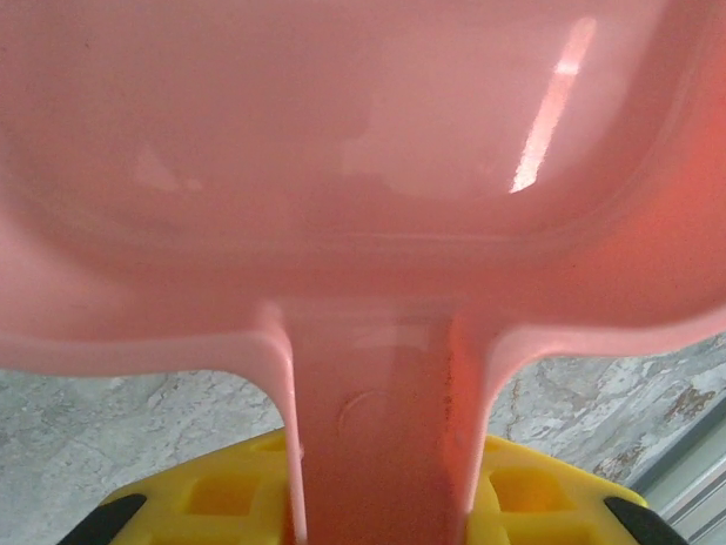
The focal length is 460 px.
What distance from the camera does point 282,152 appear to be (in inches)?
3.19

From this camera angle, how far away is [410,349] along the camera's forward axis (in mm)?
59

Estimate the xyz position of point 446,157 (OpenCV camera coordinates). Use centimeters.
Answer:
(1.5, -2.1, 8.5)

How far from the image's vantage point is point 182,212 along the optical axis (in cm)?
8.1

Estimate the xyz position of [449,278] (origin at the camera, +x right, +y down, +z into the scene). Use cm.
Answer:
(1.4, 0.1, 7.3)

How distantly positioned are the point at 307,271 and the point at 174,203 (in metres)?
0.028

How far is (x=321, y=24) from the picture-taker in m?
0.076

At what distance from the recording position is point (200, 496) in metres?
0.066

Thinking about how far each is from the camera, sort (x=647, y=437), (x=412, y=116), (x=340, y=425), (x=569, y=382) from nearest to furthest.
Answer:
(x=340, y=425)
(x=412, y=116)
(x=569, y=382)
(x=647, y=437)

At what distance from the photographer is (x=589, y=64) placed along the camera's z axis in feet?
0.271

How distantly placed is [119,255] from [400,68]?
0.187ft

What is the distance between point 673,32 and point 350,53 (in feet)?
0.190

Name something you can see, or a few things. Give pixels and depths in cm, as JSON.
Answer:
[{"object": "glossy pink plastic dustpan", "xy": [361, 170], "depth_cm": 8.4}]

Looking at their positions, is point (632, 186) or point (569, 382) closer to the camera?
point (632, 186)

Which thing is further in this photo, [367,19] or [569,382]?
[569,382]

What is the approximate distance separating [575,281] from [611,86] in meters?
0.039

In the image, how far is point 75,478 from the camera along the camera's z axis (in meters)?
0.138

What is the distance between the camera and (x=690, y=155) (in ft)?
0.260
